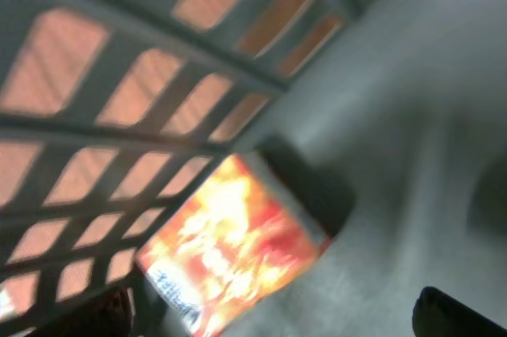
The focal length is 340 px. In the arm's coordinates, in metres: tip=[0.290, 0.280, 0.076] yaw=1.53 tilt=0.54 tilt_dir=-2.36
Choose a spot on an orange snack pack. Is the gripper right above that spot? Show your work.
Orange snack pack: pixel (241, 239)
Where the gripper would land: (302, 270)
Gap right in the image ~ -0.023 m
Gap up in the image ~ 0.010 m
Image right, in the arm's axes = (cos(yaw), sin(yaw)) = (cos(1.53), sin(1.53)) = (0.041, 0.999)
Image up, in the arm's axes = (-sin(yaw), cos(yaw)) = (-0.999, 0.041)
Move = gap right * image right + gap up * image up = -0.023 * (0.041, 0.999) + 0.010 * (-0.999, 0.041) = (-0.011, -0.023) m
New position = tip + move = (0.290, 0.280) + (-0.011, -0.023) = (0.279, 0.257) m
Distance to move = sqrt((-0.011)**2 + (-0.023)**2) = 0.025 m
Lined up (within 0.02 m)? 0.025 >= 0.02, so no
